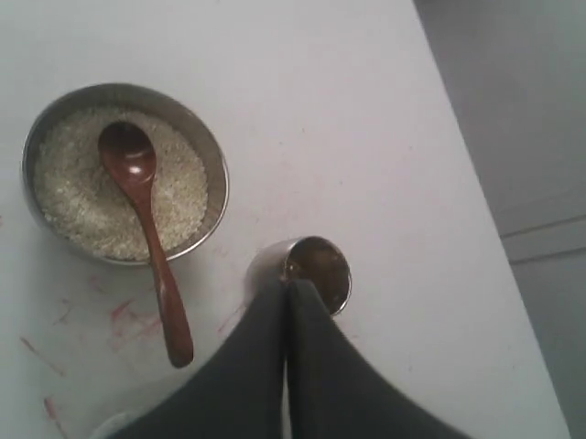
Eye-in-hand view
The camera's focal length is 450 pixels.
In this shot, the vertical image direction of the rice at [78, 196] with respect to the cup at [320, 265] is up.
To reach the rice at [78, 196], the cup at [320, 265] would have to move horizontally in the image, toward the left.
